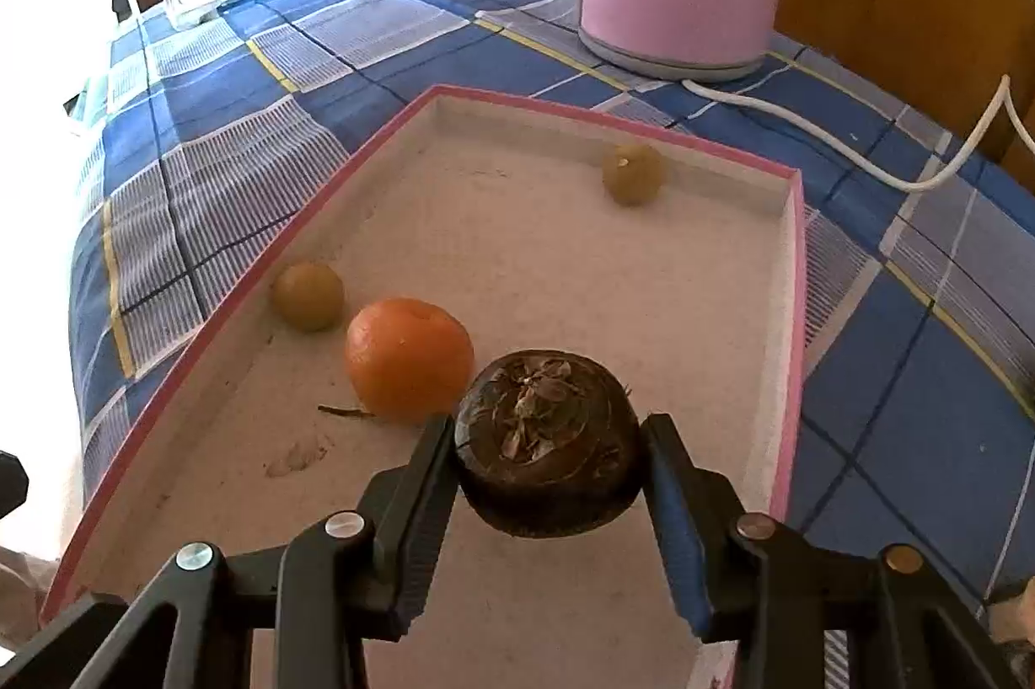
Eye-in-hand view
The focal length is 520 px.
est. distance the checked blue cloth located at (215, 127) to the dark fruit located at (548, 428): 0.33m
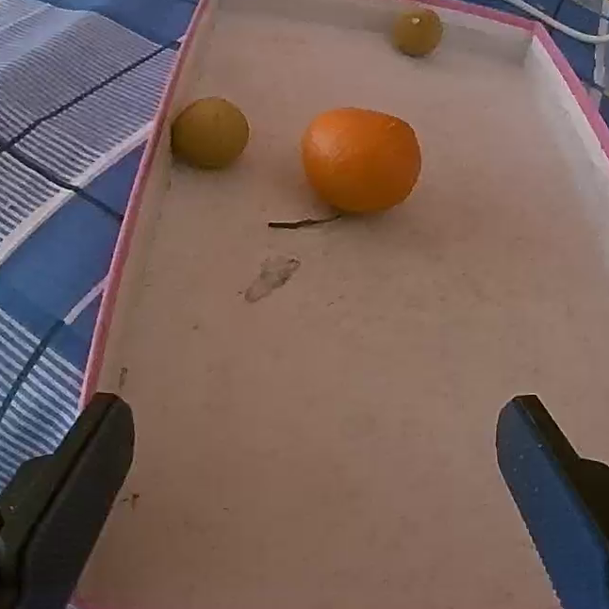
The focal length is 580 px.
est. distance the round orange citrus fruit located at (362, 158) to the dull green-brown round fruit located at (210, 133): 0.06m
